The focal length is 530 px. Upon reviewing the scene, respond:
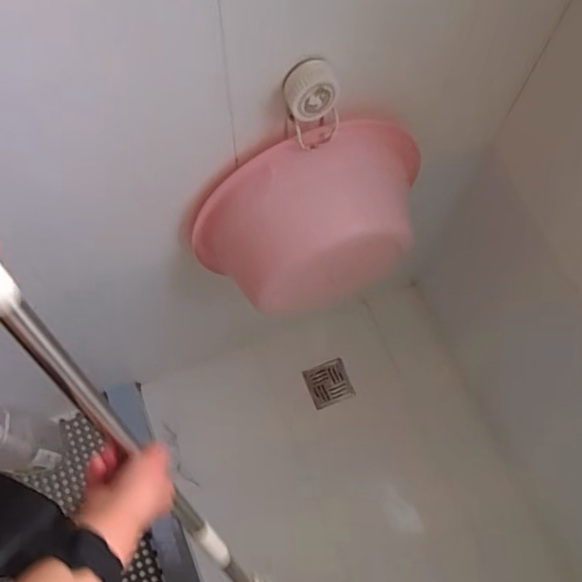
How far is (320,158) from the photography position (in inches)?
27.52

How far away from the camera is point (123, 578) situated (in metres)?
1.071

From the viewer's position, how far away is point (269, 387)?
1322mm

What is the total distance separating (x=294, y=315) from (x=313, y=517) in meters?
0.502

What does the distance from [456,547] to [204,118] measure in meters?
1.058

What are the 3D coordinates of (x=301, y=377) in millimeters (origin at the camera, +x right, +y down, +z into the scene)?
(27, 226, 1328)

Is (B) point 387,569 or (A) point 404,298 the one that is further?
(A) point 404,298

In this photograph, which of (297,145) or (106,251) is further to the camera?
(106,251)

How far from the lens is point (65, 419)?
1.223 m

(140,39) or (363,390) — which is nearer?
(140,39)

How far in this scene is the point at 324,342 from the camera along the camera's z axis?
133.8 cm

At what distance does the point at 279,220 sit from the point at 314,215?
47mm

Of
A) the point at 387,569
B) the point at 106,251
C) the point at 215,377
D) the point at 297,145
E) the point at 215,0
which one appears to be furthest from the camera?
the point at 215,377

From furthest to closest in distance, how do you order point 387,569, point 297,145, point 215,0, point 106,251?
point 387,569, point 106,251, point 297,145, point 215,0

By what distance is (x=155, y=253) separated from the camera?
85.4 cm

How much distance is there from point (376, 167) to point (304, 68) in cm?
15.5

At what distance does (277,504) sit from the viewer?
1223 millimetres

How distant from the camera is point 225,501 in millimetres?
1221

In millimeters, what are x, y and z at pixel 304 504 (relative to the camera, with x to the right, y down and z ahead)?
(33, 523, 1222)

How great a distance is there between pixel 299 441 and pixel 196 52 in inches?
35.90

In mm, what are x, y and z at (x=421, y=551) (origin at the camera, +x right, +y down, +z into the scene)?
(311, 619, 1171)

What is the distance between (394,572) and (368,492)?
19.4 cm

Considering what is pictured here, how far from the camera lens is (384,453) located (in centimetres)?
125.9
